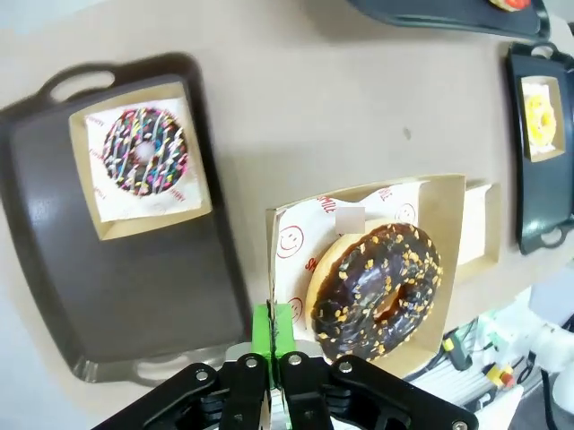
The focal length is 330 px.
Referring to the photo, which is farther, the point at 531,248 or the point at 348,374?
the point at 531,248

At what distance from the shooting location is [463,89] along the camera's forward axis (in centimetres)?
40.8

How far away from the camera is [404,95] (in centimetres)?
39.1

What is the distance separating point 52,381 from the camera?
37.2 centimetres

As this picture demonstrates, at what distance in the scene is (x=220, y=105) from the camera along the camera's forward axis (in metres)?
0.35

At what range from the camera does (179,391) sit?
0.08m

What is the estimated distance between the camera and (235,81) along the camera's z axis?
13.52 inches

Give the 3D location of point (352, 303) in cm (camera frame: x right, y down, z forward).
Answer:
(3.3, 4.2, 15.6)

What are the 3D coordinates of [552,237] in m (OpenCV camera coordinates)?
(0.563, 0.039, 0.521)

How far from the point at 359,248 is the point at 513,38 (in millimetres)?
557

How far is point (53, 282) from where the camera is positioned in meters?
0.35

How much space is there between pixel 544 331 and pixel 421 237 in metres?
0.76

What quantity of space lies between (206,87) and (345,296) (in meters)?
0.29

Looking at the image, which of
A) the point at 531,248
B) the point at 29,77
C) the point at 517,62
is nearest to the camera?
the point at 29,77

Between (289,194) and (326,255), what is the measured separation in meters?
0.23

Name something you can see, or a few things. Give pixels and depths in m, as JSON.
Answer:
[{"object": "cardboard box", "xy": [446, 208], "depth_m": 0.191}]

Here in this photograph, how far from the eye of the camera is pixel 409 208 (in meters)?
0.19

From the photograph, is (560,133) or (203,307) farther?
(560,133)
